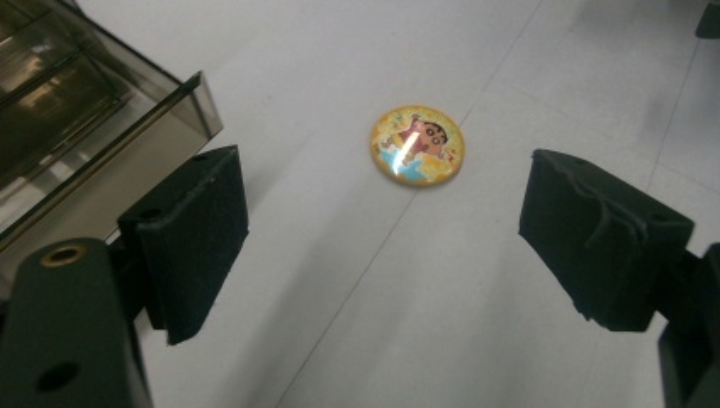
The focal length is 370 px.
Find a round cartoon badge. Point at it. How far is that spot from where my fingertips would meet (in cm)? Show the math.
Where the fingertips would meet: pixel (376, 188), depth: about 10.8 cm
Round cartoon badge: pixel (416, 140), depth: about 17.2 cm
Ahead = object depth - fingertip depth = 17.2 - 10.8 = 6.4 cm
Right of the fingertips: about 2.2 cm
Down from the fingertips: about -2.5 cm
Total distance = sqrt(ahead^2 + right^2 + down^2) = sqrt(6.4^2 + 2.2^2 + (-2.5)^2) = 7.2 cm
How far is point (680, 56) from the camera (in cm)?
21.9
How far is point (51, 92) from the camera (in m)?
0.150
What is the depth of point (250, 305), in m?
0.141
